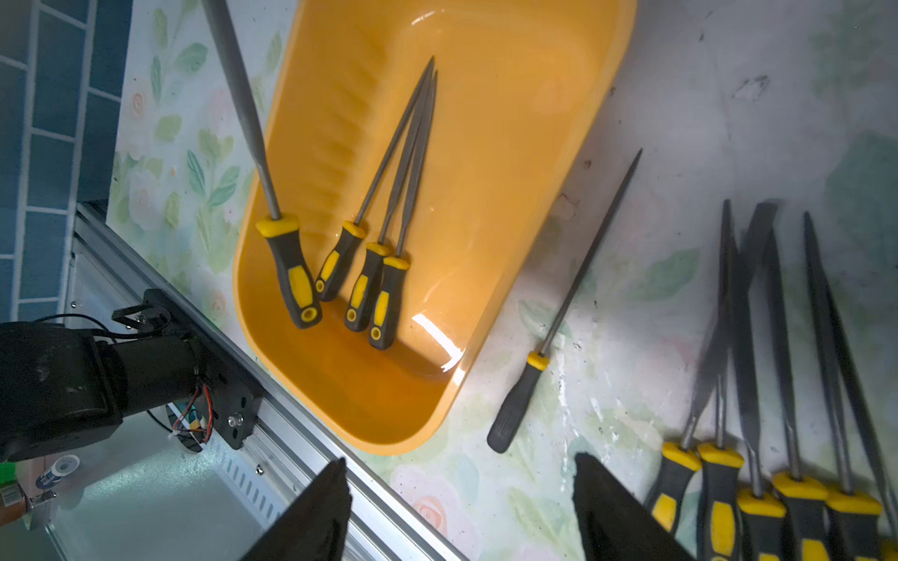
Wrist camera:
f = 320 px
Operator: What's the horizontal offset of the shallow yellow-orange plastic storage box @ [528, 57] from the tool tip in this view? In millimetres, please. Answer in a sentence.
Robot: For the fingers to line up with the shallow yellow-orange plastic storage box @ [528, 57], the hand should shift 44 millimetres to the right.
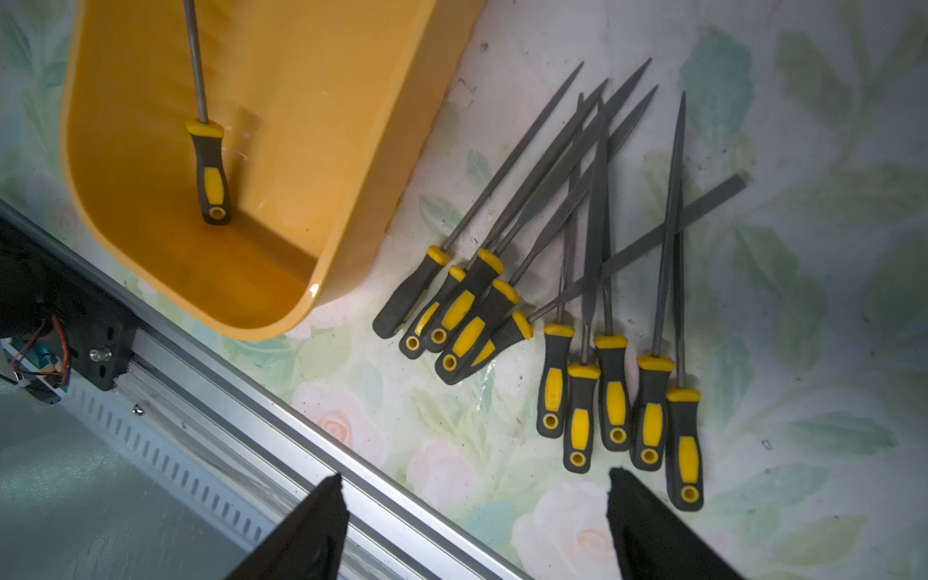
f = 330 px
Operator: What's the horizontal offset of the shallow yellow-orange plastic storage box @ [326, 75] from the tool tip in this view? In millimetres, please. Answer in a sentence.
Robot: For the fingers to line up with the shallow yellow-orange plastic storage box @ [326, 75], the hand should shift 84 millimetres to the left.
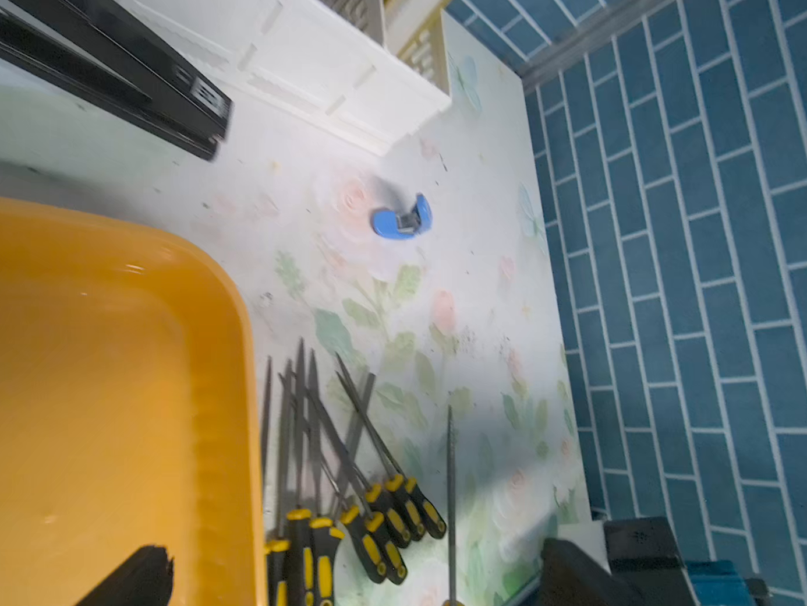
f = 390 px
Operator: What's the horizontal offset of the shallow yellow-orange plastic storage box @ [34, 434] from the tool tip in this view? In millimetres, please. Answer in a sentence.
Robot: For the fingers to line up with the shallow yellow-orange plastic storage box @ [34, 434], the hand should shift 159 millimetres to the left.
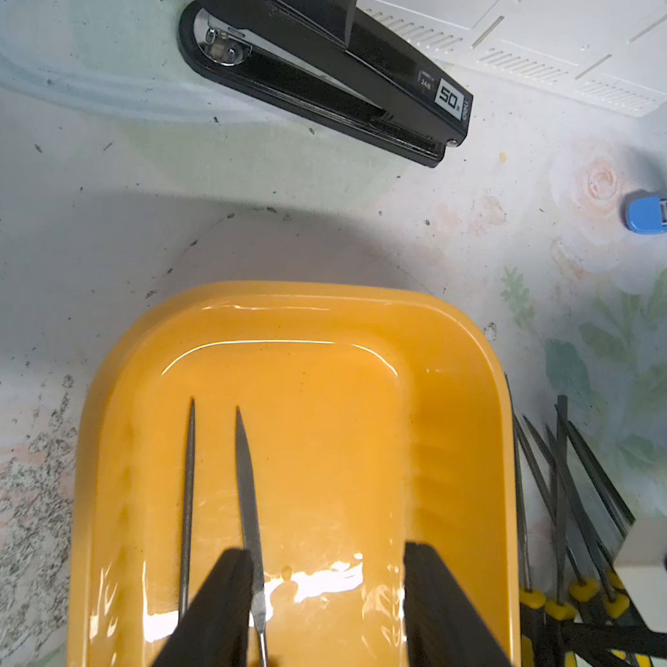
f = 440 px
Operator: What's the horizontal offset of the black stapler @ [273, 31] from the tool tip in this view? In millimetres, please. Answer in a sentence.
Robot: For the fingers to line up with the black stapler @ [273, 31], the hand should shift 23 millimetres to the left.
